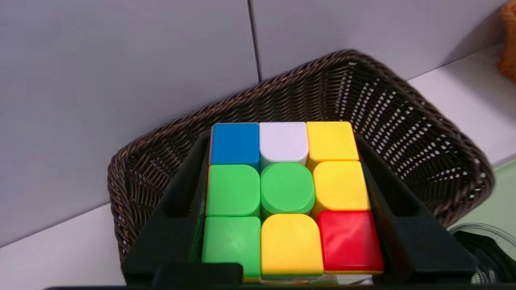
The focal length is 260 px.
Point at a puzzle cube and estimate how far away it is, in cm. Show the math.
Location: (288, 197)
Edges: (260, 190), (314, 187)
Apparent size = sqrt((314 - 260)**2 + (190 - 187)**2) = 54 px
Actual size ~ 1.7 cm
Distance = focal length * actual size / apparent size = 260 * 1.7 / 54 = 8.2 cm
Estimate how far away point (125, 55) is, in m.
0.20
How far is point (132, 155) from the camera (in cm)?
25.4
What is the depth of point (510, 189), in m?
0.29
